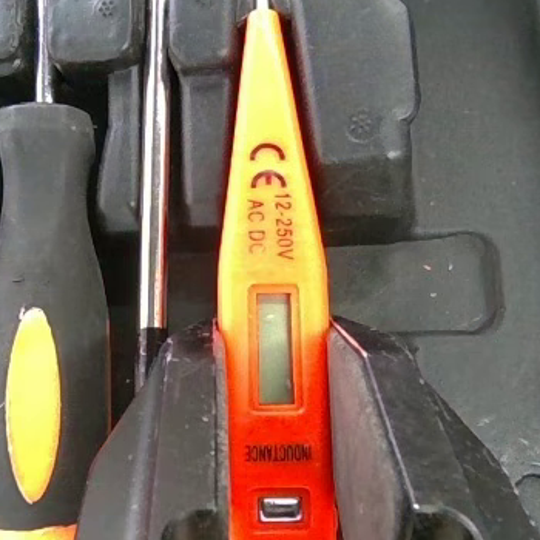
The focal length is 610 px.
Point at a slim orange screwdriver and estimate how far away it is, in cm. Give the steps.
Pixel: (273, 246)
Edges: (220, 337), (328, 333)
Span in pixels = √((328 - 220)² + (337 - 333)²) = 108 px
Actual span ≈ 1.6 cm
Distance from the camera = focal length · actual span / span in pixels = 610 · 1.6 / 108 = 9.0 cm
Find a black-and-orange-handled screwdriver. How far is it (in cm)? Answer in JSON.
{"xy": [36, 397], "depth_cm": 9.6}
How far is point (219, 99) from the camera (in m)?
0.104
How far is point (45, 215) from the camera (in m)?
0.102
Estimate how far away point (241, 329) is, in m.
0.091
